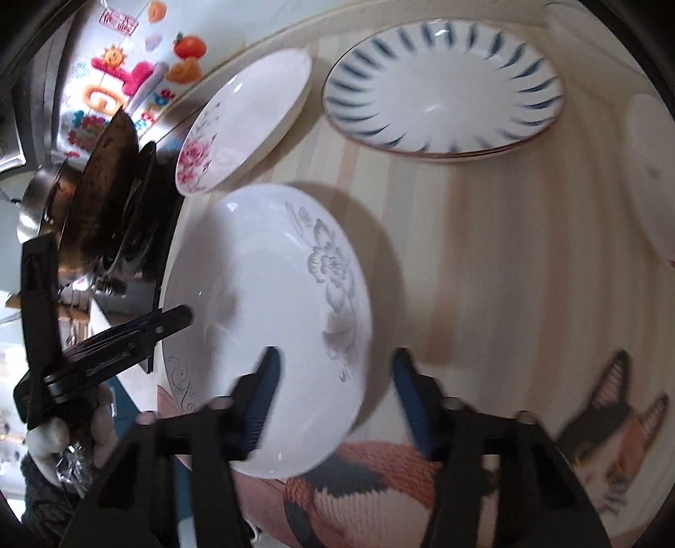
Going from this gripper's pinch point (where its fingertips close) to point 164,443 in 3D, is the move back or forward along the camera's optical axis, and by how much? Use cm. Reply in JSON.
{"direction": "back", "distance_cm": 7.0}

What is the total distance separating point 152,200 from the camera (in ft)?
0.968

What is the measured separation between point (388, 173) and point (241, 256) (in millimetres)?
131

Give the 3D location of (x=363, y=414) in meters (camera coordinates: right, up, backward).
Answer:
(0.017, -0.074, -0.140)

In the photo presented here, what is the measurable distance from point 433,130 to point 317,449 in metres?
0.217

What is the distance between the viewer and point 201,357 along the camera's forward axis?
212mm

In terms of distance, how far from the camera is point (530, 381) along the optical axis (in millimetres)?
99

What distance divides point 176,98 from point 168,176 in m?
0.200

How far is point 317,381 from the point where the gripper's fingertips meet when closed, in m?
0.037

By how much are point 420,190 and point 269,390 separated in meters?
0.134

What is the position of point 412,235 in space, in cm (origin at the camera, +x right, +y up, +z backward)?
(4.4, 3.0, -14.2)

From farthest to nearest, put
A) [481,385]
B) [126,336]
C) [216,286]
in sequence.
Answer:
[216,286] → [126,336] → [481,385]

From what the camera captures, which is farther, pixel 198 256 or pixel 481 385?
pixel 198 256

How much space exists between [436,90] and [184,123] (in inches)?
18.72

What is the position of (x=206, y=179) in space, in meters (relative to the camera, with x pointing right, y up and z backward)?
(-0.149, 0.125, -0.258)

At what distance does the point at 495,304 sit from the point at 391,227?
0.074 meters

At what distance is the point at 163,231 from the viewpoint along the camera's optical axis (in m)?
0.296

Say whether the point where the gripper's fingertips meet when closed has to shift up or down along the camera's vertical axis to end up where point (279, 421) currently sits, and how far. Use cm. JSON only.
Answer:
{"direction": "down", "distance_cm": 5.9}

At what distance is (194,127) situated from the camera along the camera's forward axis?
0.267 m

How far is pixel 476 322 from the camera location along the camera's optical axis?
11.9 cm

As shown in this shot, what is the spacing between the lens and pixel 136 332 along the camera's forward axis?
0.155 meters

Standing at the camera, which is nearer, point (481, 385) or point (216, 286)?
point (481, 385)

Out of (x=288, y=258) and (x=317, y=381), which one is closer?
(x=317, y=381)

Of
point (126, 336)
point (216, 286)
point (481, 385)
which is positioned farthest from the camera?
point (216, 286)

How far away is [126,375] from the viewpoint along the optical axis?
0.333 m

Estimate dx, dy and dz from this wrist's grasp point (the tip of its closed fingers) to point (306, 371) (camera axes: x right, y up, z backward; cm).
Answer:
(-1.9, -1.7, -3.2)

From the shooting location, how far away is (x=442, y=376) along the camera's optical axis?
0.123m
